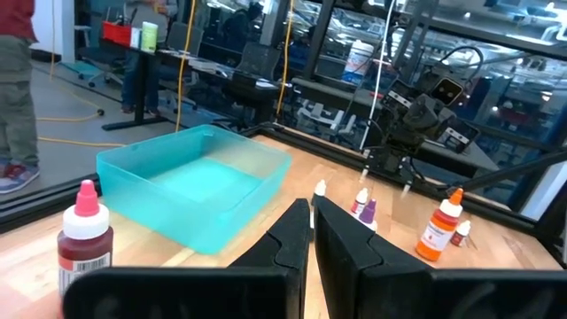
**How far past the fingertips, in the pointing direction, is the tiny bottle near column 439, row 229? Tell me briefly.**
I'd say 269 millimetres.

**For the gripper to line up with the tiny bottle near column 439, row 229, what vertical move in the end effector's frame is needed? Tell me briefly.**
The tiny bottle near column 439, row 229 is 184 millimetres down.

**For the tiny bottle near column 439, row 229, what's the left/right correction for the gripper? Tell me briefly.**
218 millimetres to the right.

